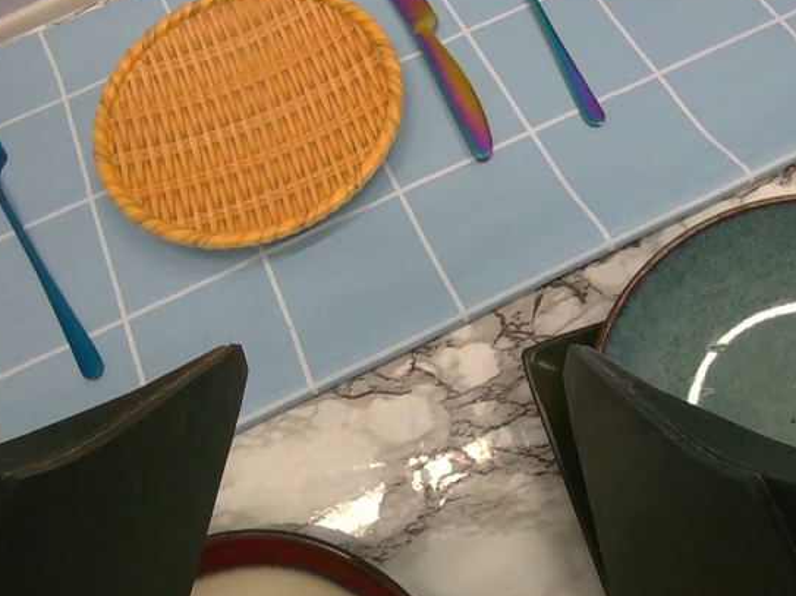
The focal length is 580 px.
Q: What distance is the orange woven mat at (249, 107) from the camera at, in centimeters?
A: The depth is 33.7 cm.
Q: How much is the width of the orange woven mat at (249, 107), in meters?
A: Just about 0.176 m.
